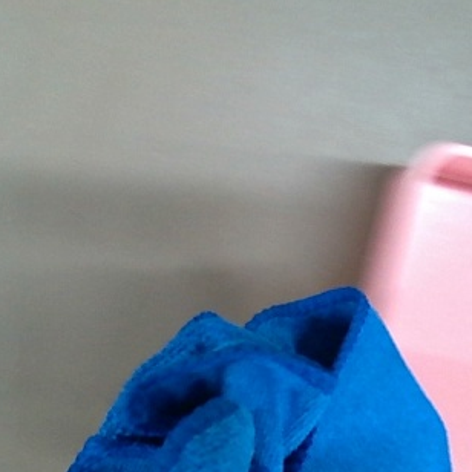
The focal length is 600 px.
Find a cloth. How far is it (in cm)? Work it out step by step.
Pixel: (290, 423)
Opposite edges: (84, 447), (446, 445)
Apparent size = √((446 − 84)² + (447 − 445)²) = 362 px
Real size ≈ 9.6 cm
Distance = focal length × real size / apparent size = 600 × 9.6 / 362 = 15.9 cm
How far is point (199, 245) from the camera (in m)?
0.336
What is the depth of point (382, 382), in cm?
16.1
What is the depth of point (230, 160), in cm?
32.4
